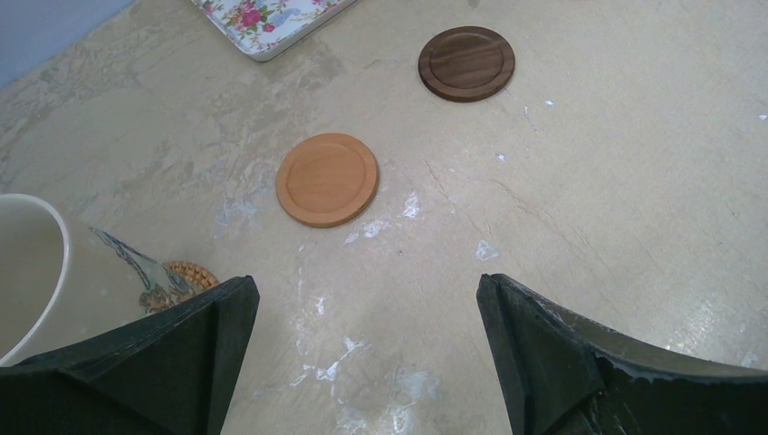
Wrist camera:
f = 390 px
[request] I need to line up with the floral tray at <263, 24>. How far sideways?
[A] left by 132 millimeters
[B] right by 132 millimeters
[reply] [A] left by 132 millimeters
[request] Is 80 millimeters more than the distance from the fingertips to the cream printed cup at <83, 285>?
[A] No
[B] Yes
[reply] [A] No
[request] What is the forward (approach-axis) distance from the jaw tips to the floral tray at <263, 24>?
[A] 366 millimeters
[B] 705 millimeters
[C] 1357 millimeters
[reply] [A] 366 millimeters
